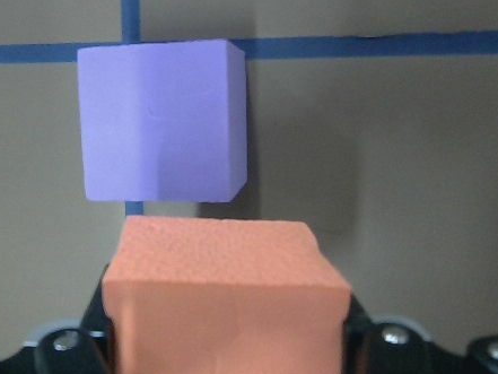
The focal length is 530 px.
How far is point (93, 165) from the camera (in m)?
0.212
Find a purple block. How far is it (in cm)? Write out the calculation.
Pixel: (163, 105)
Edges: (161, 43), (163, 199)
Apparent span = sqrt((163 - 161)**2 + (199 - 43)**2) = 156 px
Real span ~ 5.9 cm
Distance from the camera = focal length * real span / apparent span = 530 * 5.9 / 156 = 20.0 cm
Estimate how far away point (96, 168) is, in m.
0.211
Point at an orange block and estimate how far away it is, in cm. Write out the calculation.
Pixel: (228, 309)
Edges: (114, 324), (341, 324)
Apparent span = 341 - 114 = 227 px
Real span ~ 5.3 cm
Distance from the camera = focal length * real span / apparent span = 530 * 5.3 / 227 = 12.4 cm
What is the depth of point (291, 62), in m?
0.245
